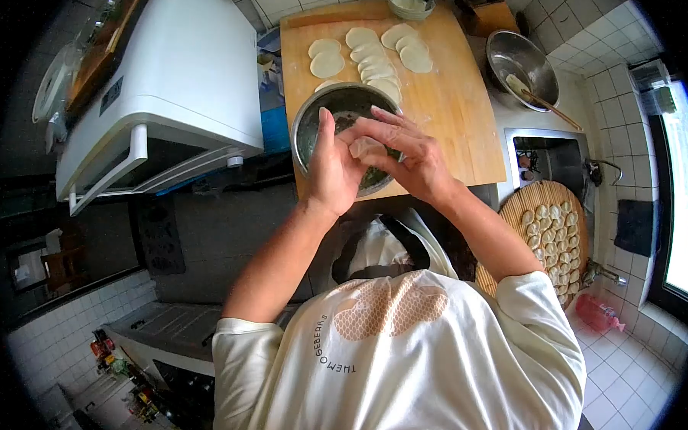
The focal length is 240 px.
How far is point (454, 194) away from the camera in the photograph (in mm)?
271

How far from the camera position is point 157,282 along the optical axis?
1704 mm

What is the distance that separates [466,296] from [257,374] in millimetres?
257

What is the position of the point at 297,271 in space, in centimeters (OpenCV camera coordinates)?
(-5.8, 7.1, 28.8)

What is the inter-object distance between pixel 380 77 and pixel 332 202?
1.195ft

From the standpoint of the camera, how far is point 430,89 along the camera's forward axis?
1.505 feet

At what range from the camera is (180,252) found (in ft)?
5.418

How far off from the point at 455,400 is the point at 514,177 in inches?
23.93

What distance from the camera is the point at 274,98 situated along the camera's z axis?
0.528m

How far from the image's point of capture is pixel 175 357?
0.857 m

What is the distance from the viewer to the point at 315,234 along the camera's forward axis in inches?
10.72

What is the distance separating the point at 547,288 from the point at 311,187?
0.344 meters

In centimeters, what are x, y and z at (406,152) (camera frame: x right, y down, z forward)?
(7.0, -7.1, 25.3)

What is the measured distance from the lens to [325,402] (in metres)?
0.165

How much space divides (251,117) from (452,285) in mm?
476

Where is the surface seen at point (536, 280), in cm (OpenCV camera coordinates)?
(27.1, 8.7, 23.9)

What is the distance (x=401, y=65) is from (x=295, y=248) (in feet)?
1.537

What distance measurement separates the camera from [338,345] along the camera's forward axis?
0.712 feet
